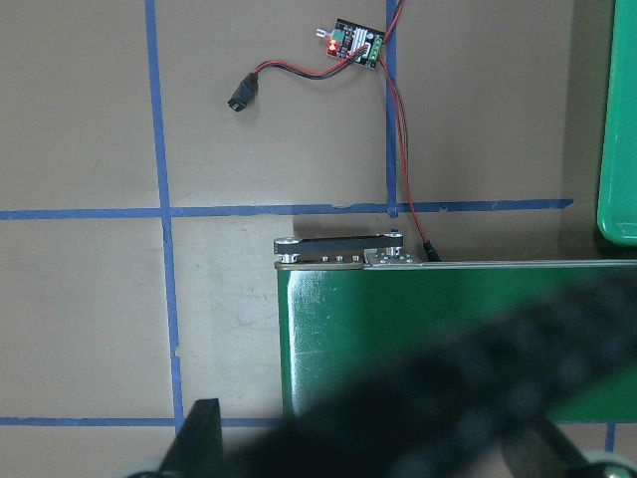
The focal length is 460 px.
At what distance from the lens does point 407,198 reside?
480mm

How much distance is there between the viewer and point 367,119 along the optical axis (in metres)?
0.470

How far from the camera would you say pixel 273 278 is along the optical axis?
49.7 centimetres

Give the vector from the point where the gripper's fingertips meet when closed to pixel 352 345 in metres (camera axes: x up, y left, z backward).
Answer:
(-0.039, -0.017, -0.267)

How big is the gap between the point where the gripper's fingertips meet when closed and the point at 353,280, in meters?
0.261

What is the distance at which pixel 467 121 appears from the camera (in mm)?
467

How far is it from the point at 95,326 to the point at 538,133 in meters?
0.515

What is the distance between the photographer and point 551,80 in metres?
0.458

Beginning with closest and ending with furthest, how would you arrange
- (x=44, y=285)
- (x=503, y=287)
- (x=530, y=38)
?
(x=503, y=287) < (x=530, y=38) < (x=44, y=285)

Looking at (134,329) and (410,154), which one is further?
(134,329)

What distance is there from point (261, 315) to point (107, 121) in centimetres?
25.9

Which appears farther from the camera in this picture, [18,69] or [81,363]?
[81,363]

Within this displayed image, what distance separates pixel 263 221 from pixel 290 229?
3.0 centimetres

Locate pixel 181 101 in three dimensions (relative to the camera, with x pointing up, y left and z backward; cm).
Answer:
(14.4, 14.3, -47.4)

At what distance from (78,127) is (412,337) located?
400mm

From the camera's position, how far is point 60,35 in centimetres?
46.9

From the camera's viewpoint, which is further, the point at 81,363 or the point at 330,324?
the point at 81,363

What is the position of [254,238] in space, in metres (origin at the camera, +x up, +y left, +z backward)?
(0.003, 0.071, -0.492)

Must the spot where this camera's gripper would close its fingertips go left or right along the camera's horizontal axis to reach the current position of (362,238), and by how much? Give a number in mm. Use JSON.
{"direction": "right", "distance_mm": 27}

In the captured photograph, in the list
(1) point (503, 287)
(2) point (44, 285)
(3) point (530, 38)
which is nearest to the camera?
(1) point (503, 287)

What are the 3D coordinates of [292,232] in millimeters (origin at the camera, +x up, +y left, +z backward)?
(9, 31, -490)

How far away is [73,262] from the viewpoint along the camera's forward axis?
50.3 centimetres

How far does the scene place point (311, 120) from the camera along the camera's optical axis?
1.549 feet

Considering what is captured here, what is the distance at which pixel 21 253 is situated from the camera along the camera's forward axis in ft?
1.653

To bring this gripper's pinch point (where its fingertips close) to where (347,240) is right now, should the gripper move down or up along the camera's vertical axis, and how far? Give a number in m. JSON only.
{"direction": "up", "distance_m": 0.058}

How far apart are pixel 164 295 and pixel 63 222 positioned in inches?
5.26

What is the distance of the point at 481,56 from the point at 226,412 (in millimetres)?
465
